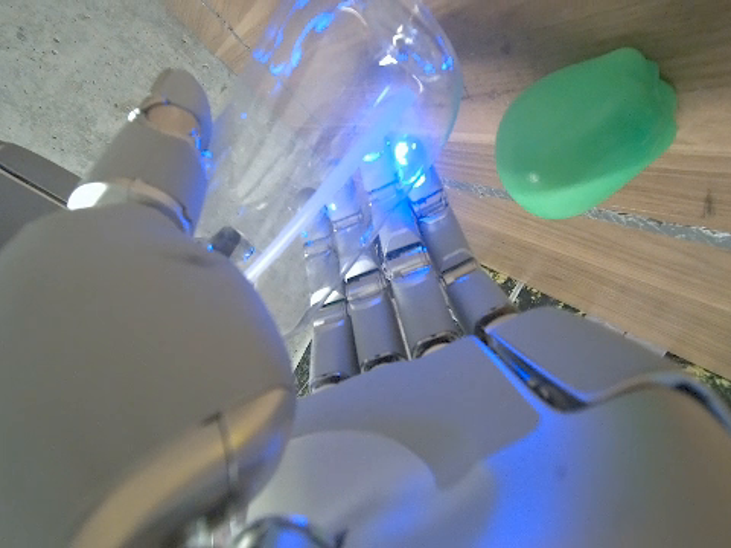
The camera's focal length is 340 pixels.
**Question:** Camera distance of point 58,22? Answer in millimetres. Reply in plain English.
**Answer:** Point 58,22 is at a depth of 593 millimetres.

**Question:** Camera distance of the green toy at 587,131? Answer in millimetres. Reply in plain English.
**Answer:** The green toy at 587,131 is at a depth of 154 millimetres.

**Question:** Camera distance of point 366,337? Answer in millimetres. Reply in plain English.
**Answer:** Point 366,337 is at a depth of 117 millimetres.

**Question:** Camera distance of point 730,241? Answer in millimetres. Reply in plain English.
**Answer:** Point 730,241 is at a depth of 209 millimetres.

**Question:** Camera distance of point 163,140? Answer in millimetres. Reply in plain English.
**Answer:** Point 163,140 is at a depth of 88 millimetres.

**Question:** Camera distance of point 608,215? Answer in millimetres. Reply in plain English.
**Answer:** Point 608,215 is at a depth of 268 millimetres.

